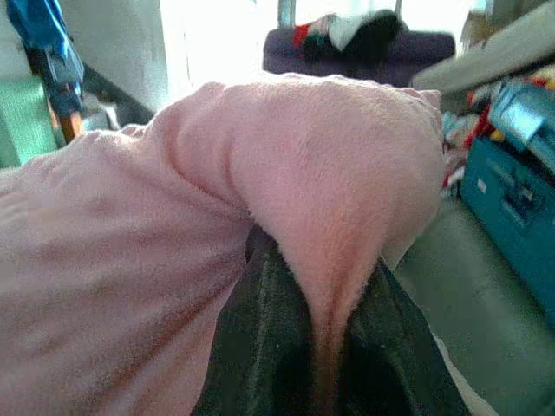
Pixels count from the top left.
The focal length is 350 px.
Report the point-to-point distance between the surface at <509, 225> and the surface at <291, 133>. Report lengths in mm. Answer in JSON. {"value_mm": 831}
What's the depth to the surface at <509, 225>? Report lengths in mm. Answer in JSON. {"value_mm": 753}
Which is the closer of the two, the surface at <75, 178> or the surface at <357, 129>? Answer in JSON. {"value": "surface at <357, 129>"}
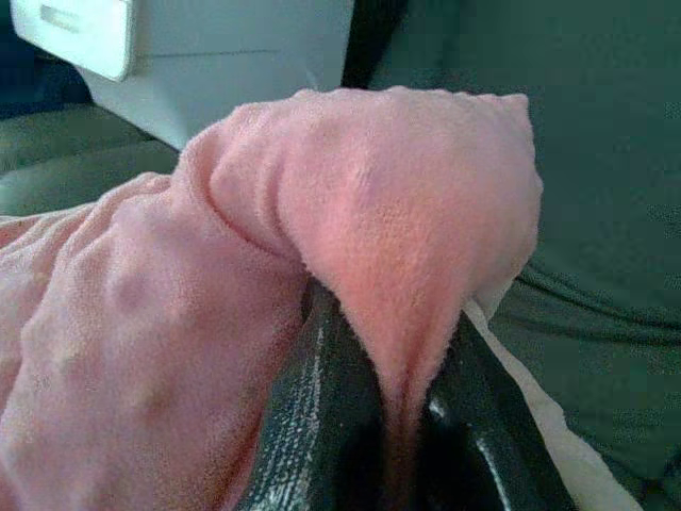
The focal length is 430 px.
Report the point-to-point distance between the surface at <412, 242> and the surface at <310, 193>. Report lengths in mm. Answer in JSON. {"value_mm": 22}
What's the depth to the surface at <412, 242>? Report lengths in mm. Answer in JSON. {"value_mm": 65}
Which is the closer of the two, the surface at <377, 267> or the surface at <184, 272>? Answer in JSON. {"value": "surface at <377, 267>"}
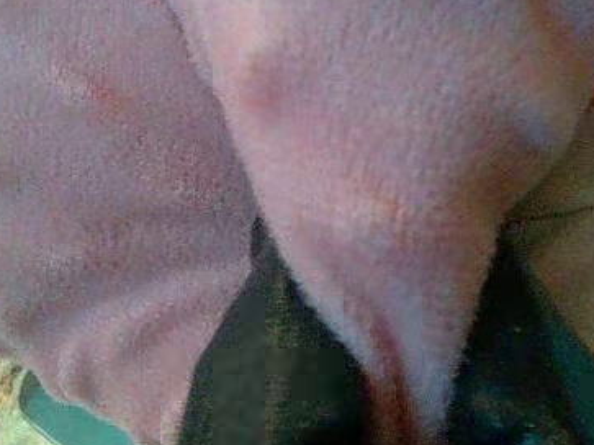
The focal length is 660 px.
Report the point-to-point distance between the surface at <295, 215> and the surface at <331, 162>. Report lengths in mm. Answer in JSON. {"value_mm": 6}
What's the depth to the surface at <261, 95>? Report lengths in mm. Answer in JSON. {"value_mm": 63}
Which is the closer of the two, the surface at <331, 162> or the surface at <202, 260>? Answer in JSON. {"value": "surface at <331, 162>"}
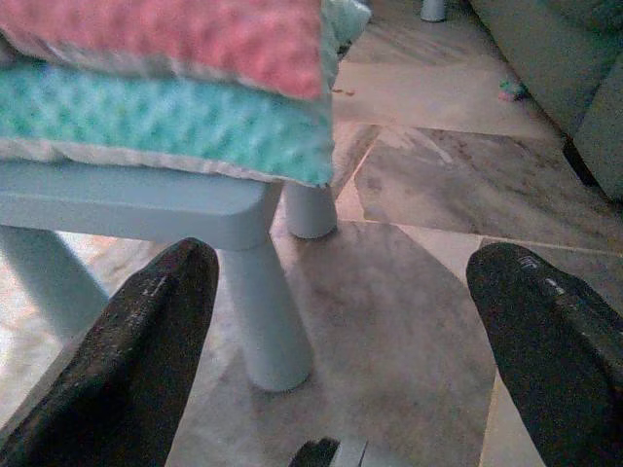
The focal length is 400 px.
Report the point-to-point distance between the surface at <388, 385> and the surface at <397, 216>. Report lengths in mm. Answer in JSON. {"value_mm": 335}
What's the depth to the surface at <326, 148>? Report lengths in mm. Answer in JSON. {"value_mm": 281}
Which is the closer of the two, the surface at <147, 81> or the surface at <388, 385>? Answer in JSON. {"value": "surface at <147, 81>"}
